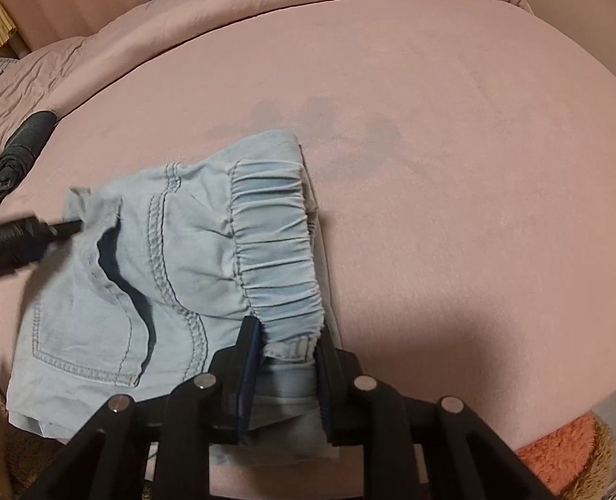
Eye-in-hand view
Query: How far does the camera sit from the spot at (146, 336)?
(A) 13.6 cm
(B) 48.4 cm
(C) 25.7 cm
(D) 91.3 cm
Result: A
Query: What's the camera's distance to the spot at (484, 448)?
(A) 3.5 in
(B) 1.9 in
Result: B
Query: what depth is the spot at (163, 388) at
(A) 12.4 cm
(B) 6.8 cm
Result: A
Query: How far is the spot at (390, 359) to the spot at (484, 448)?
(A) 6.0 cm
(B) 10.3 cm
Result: A
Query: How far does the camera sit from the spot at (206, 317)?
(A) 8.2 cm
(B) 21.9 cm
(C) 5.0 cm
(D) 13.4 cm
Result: D
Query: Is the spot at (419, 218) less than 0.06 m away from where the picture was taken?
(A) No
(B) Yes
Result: A
